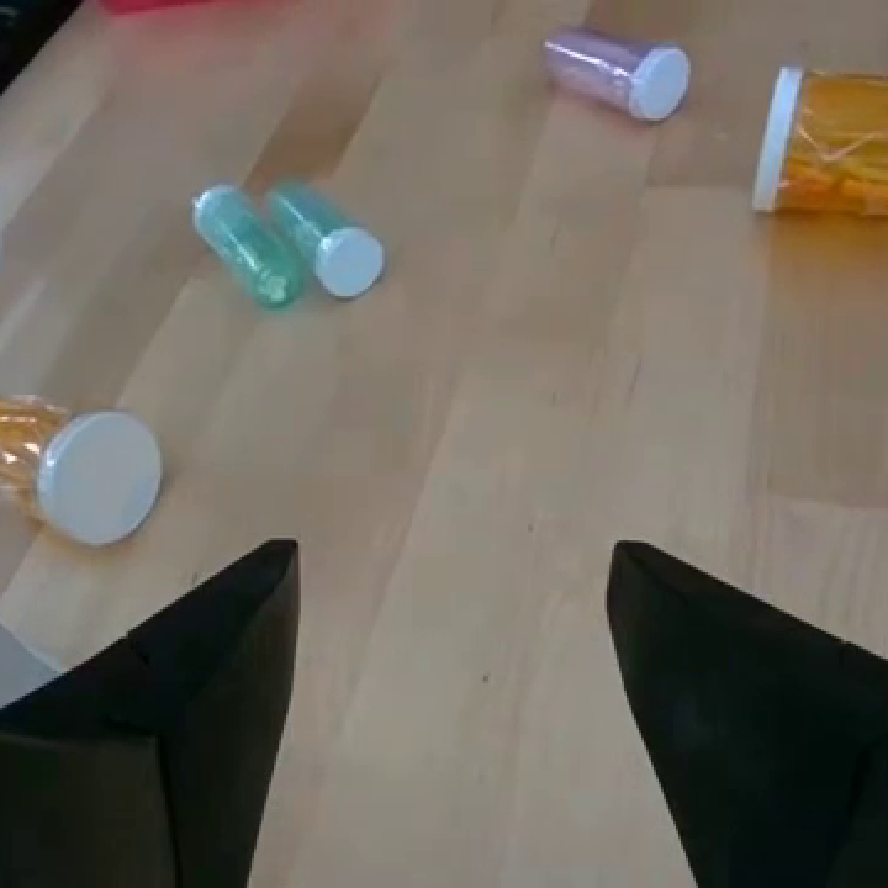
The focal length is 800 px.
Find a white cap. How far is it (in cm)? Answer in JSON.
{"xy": [102, 469], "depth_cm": 27.0}
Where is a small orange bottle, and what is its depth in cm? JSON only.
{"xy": [884, 146], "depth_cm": 25.1}
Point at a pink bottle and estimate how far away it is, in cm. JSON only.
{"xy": [627, 72], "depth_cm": 32.7}
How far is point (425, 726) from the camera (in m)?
0.22
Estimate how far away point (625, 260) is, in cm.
29.7
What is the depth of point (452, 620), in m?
0.23
